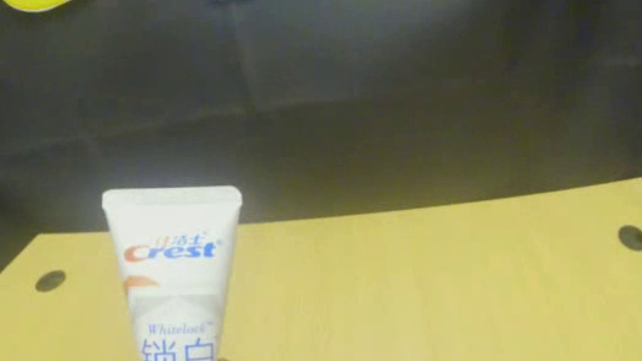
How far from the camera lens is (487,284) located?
406mm

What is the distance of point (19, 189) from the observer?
0.61 meters

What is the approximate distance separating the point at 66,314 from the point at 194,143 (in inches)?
13.22

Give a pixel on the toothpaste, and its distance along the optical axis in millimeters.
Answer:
(172, 322), 93 millimeters

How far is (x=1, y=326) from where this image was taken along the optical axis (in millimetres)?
355

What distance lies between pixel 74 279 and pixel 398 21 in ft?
1.92

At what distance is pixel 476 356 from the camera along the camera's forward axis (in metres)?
0.32

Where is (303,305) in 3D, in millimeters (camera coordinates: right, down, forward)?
(-12, 154, 418)

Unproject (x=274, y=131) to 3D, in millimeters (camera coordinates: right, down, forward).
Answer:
(-64, -77, 551)

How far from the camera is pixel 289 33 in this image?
0.48m

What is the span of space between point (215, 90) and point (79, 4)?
0.896ft

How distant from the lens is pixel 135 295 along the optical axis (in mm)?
89

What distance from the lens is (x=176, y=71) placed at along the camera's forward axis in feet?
1.71

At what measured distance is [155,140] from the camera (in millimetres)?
568

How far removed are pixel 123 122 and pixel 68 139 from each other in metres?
0.12

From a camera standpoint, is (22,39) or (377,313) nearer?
(377,313)

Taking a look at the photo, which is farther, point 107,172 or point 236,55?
point 107,172

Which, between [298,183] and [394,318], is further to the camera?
[298,183]
